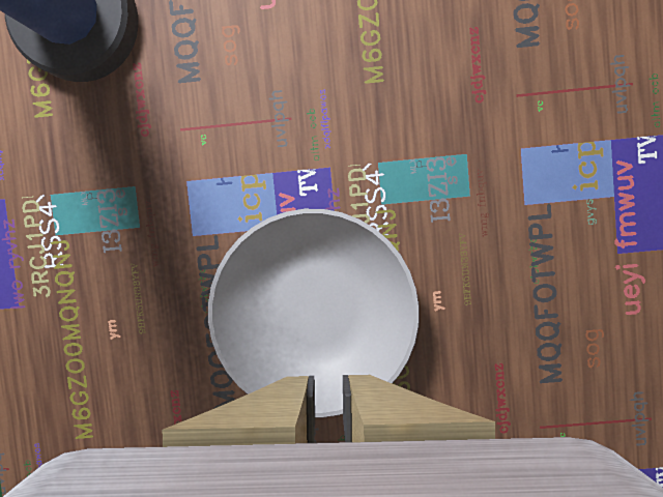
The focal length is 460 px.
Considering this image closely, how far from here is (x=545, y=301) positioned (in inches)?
13.79

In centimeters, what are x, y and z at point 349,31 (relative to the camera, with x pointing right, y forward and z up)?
(1.3, 34.2, 16.1)

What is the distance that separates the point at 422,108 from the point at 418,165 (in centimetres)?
4.2

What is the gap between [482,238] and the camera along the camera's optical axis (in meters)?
0.35

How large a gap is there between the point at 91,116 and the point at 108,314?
15.2cm

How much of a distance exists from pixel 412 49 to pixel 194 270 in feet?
0.77

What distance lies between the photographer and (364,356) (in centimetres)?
34.4

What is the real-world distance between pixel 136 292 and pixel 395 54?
268 mm

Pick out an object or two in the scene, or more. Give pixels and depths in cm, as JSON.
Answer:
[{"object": "bowl", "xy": [313, 304], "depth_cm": 35.1}]

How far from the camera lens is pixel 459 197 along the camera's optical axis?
1.140ft

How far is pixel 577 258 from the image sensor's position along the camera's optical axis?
1.140 feet

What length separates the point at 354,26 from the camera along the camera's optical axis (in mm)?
342

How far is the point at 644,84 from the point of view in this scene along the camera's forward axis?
33.9 centimetres

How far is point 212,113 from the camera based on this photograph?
34.9 cm

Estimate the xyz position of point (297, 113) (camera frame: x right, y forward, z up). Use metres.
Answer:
(-0.025, 0.347, 0.102)
